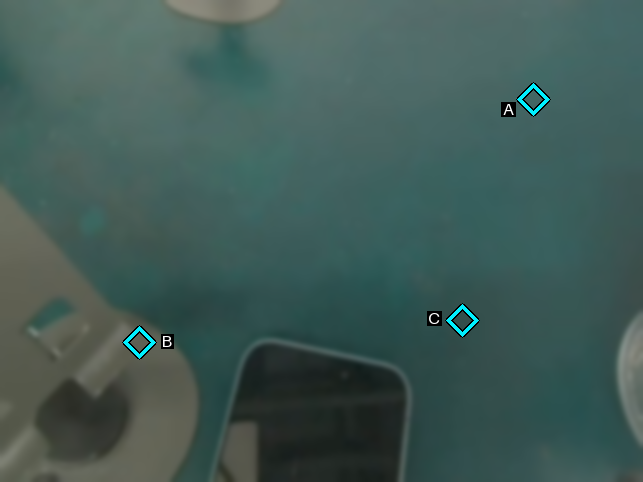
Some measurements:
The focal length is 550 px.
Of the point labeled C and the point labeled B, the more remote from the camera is the point labeled C.
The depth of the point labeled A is 323 mm.
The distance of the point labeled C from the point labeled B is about 145 mm.
